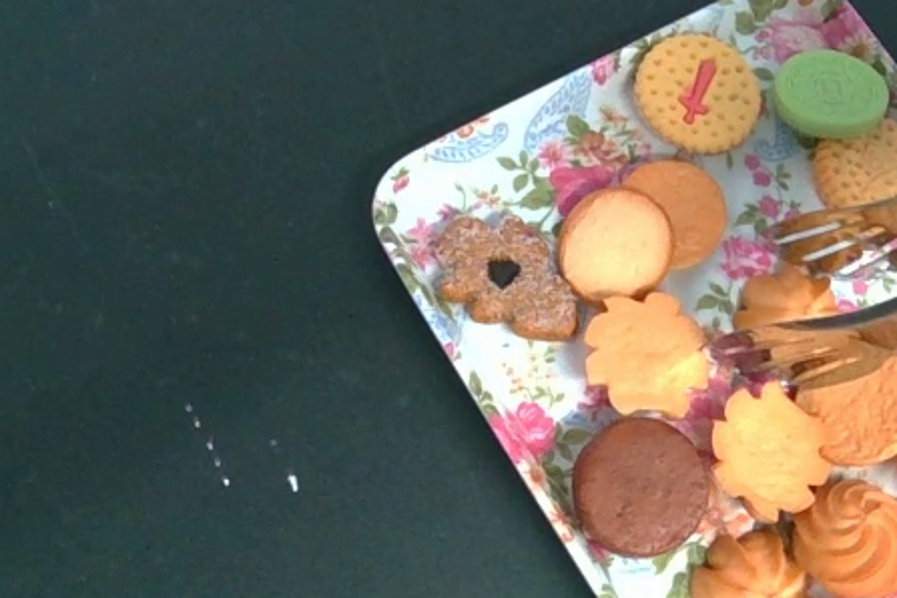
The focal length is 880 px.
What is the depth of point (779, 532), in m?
0.294
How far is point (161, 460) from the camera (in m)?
0.273
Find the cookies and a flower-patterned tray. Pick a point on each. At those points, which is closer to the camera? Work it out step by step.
Cookies: at (767, 452), depth: about 28.8 cm
Flower-patterned tray: at (496, 165), depth: about 31.9 cm
Comparison: 28.8 < 31.9
Closer to the camera: cookies
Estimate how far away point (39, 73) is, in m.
0.302
